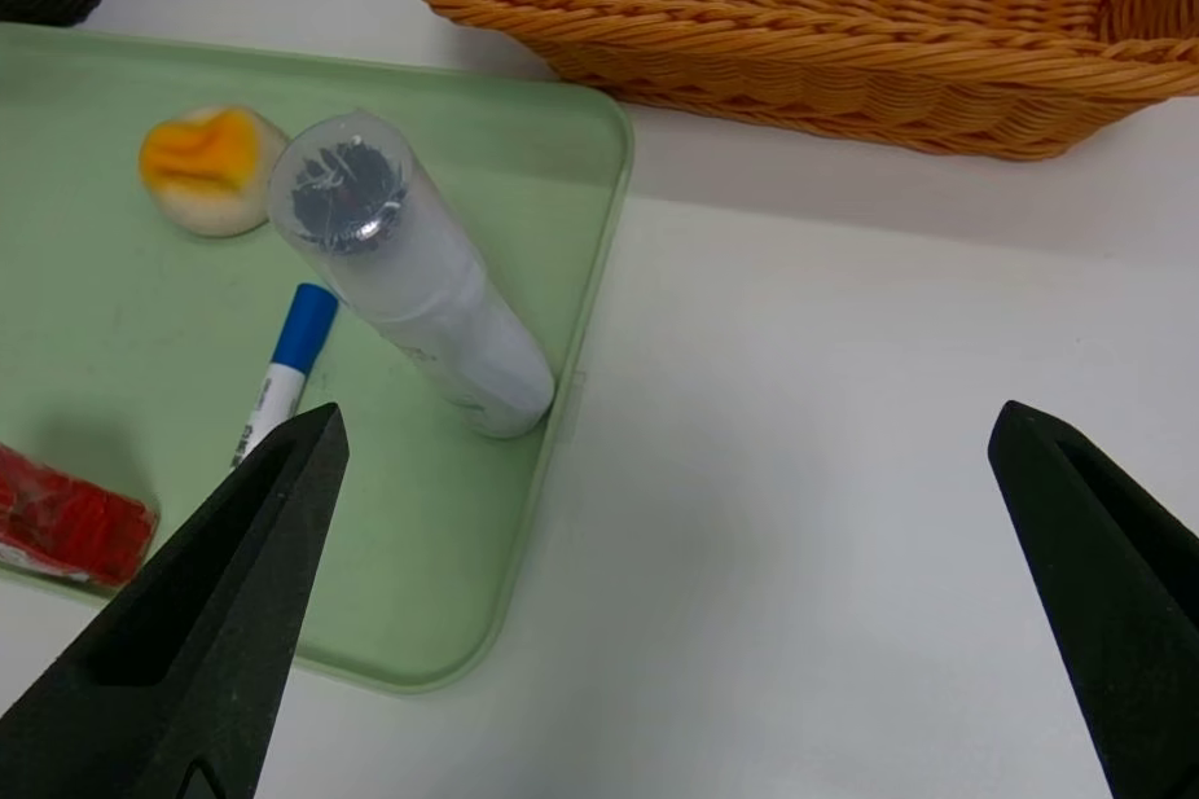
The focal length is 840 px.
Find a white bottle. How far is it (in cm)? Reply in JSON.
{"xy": [359, 213], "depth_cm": 20.0}
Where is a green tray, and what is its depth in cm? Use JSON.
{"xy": [25, 320], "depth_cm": 39.6}
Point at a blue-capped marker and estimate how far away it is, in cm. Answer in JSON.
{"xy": [312, 307], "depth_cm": 35.7}
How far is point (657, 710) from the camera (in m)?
0.302
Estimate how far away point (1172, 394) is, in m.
0.309
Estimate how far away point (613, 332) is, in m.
0.349
